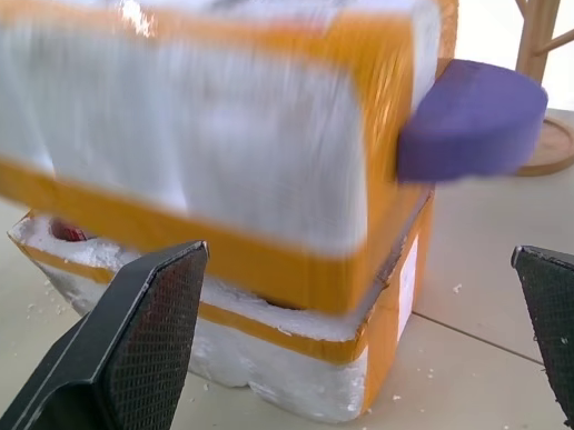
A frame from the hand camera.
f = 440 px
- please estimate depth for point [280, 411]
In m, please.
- 0.274 metres
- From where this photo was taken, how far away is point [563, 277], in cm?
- 8.2 centimetres
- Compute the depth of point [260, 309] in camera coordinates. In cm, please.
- 20.5 centimetres
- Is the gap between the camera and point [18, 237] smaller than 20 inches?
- Yes
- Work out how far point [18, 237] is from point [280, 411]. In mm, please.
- 203 millimetres
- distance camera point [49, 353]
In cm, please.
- 6.2 centimetres
